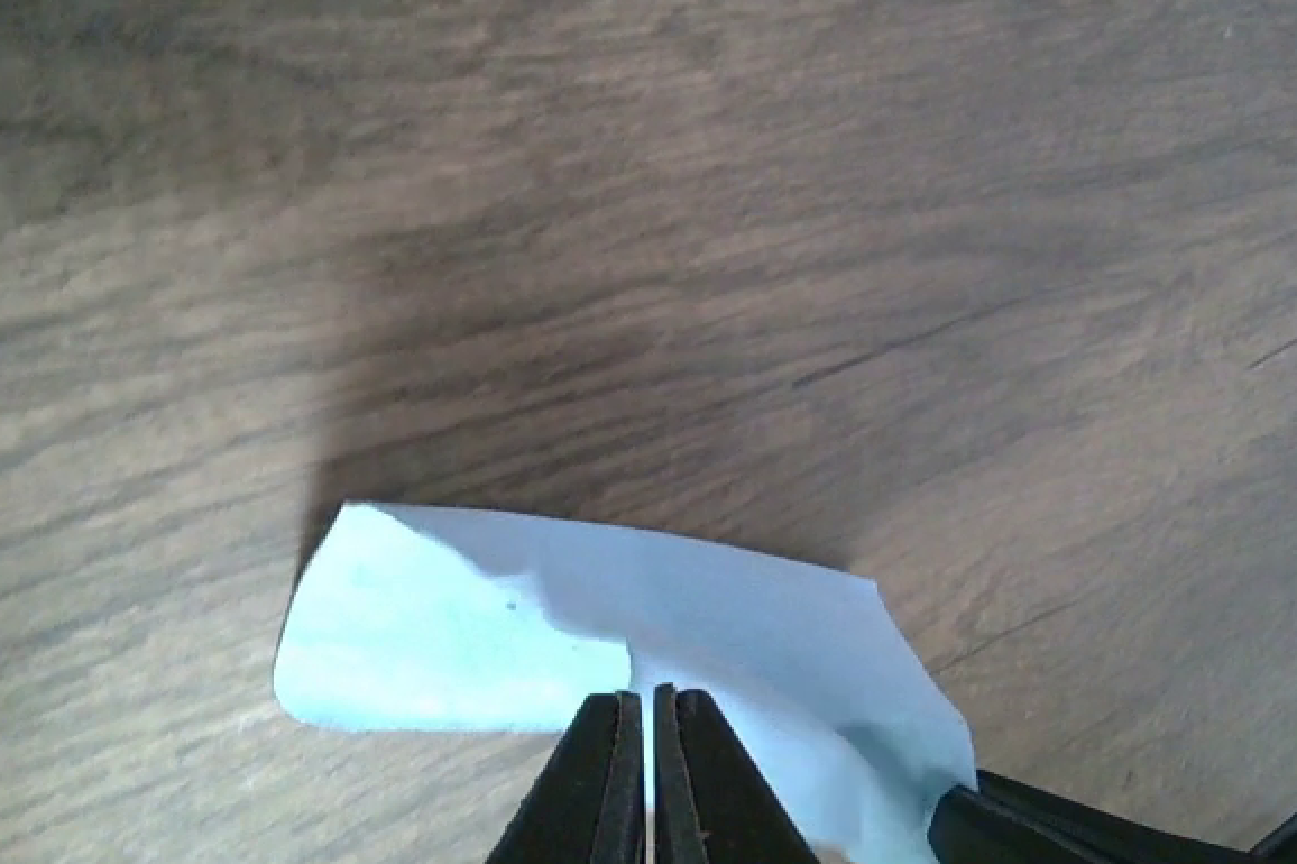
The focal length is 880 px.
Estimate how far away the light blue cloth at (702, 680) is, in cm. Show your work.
Physical size ≈ 13.3 cm
Edge pixels: (303, 575), (971, 752)
Size in the image = √((971 − 303)² + (752 − 575)²) = 691 px
Depth = focal length × physical size ÷ size in the image = 880 × 13.3 ÷ 691 = 16.9 cm
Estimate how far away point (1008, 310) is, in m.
0.233
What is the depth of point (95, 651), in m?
0.149
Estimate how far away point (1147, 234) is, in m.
0.251
